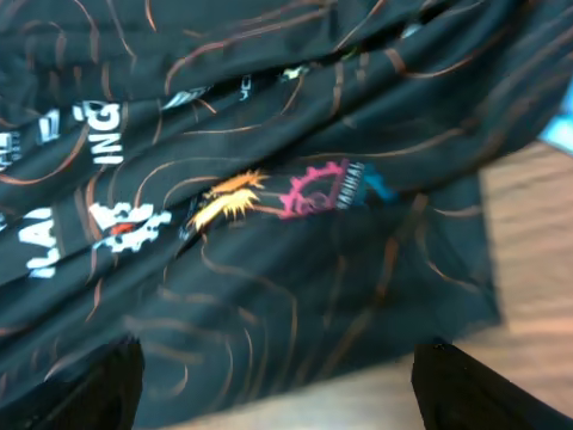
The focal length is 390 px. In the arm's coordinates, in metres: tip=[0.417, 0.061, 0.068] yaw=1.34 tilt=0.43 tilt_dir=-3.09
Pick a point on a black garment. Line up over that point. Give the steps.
Black garment: at (228, 213)
Where the gripper would land: (299, 288)
Gap right in the picture ≈ -0.032 m
Gap up in the picture ≈ 0.034 m
Picture right, in the arm's axes = (cos(yaw), sin(yaw)) = (cos(1.34), sin(1.34)) = (0.229, 0.973)
Picture up, in the arm's axes = (-sin(yaw), cos(yaw)) = (-0.973, 0.229)
Move = gap right × picture right + gap up × picture up = -0.032 × (0.229, 0.973) + 0.034 × (-0.973, 0.229) = (-0.040, -0.023) m
New position = tip + move = (0.417, 0.061) + (-0.040, -0.023) = (0.377, 0.038) m
Length of the move = √((-0.040)² + (-0.023)²) = 0.046 m
Lined up before moving (within 0.02 m)? 0.046 ≥ 0.02, so no
